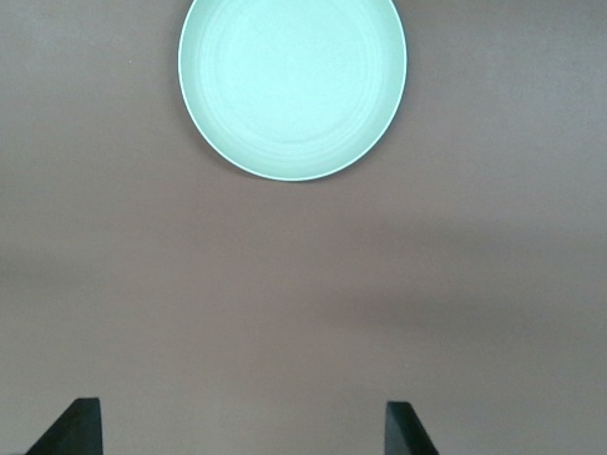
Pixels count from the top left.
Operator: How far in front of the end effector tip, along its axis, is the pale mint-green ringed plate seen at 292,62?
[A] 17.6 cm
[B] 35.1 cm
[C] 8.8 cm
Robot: B
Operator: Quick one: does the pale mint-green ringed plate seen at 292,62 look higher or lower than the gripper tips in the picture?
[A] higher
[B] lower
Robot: A
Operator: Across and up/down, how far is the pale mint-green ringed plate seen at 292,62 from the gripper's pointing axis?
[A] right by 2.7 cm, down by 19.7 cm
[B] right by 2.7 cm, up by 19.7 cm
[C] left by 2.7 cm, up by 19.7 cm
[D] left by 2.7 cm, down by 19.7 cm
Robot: B
